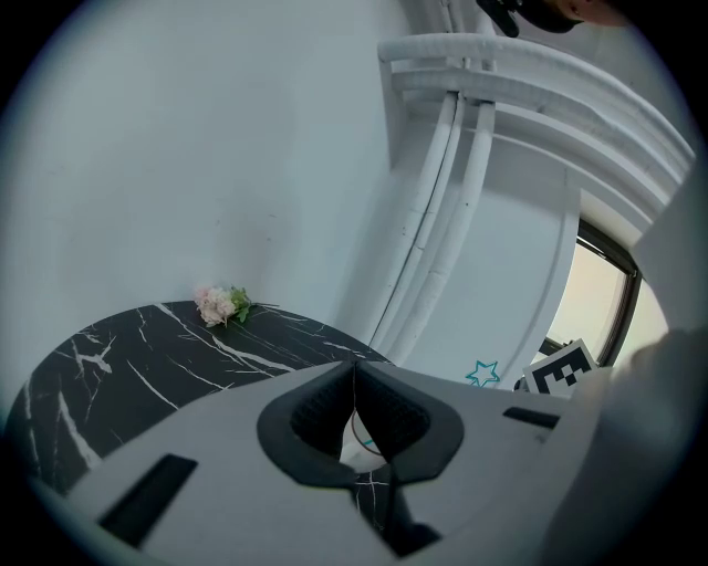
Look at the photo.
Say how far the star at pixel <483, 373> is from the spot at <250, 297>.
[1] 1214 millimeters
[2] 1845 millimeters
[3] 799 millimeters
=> 1
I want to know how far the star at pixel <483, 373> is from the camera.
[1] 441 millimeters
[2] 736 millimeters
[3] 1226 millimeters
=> 2
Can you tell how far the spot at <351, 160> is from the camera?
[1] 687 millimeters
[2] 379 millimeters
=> 1
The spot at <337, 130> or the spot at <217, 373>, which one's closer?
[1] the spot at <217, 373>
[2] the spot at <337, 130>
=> 1
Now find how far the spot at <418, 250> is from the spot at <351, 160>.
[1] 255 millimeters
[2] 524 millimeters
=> 2
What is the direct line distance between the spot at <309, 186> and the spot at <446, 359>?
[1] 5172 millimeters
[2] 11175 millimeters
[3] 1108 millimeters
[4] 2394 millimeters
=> 3
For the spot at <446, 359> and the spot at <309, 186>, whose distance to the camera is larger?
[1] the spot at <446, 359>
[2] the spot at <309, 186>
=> 1
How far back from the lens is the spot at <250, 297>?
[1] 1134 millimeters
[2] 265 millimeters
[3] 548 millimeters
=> 3
